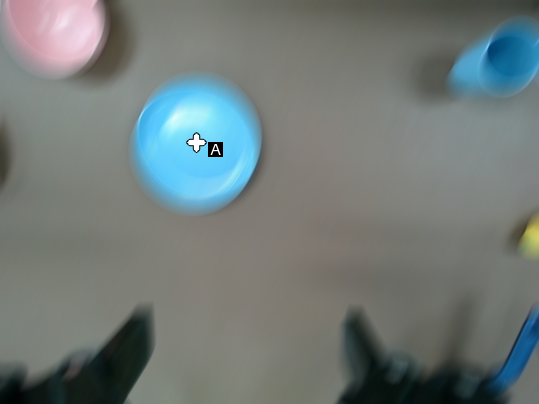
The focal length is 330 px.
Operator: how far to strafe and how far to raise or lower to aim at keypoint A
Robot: 10.9 centimeters left and 11.6 centimeters up should do it.
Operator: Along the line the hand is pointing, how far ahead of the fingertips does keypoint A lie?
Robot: 39.1 centimeters ahead.
